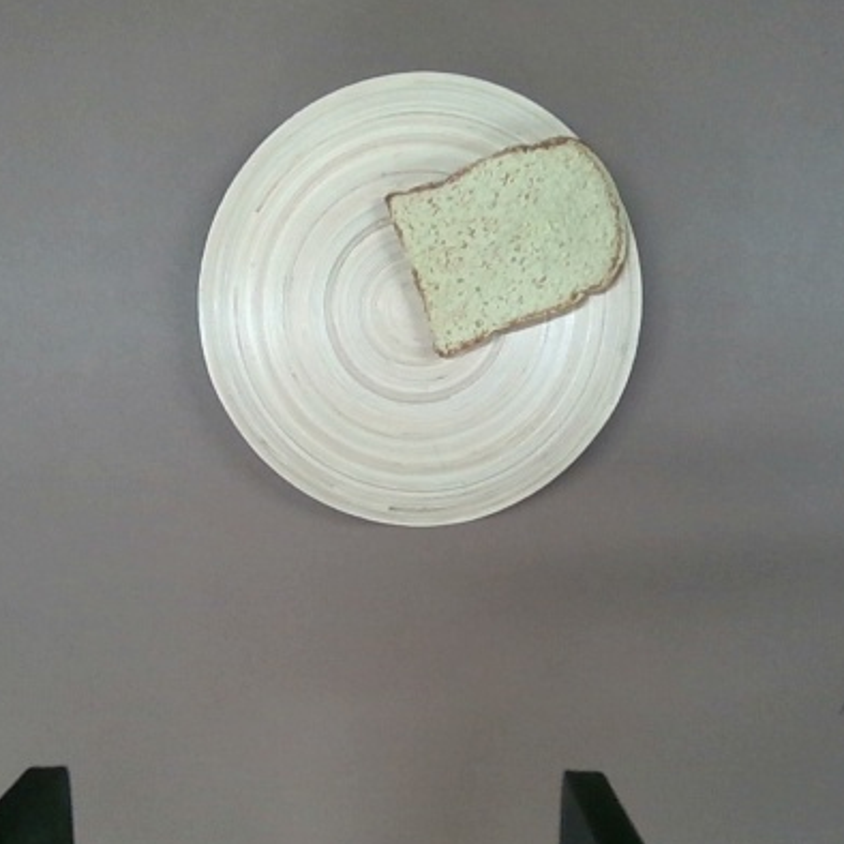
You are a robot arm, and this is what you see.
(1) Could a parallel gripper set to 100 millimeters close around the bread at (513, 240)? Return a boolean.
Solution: False
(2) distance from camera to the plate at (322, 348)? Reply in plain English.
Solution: The plate at (322, 348) sits 603 millimeters from the camera.
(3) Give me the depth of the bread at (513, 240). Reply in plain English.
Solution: Relative to the camera, the bread at (513, 240) sits at a depth of 555 millimeters.
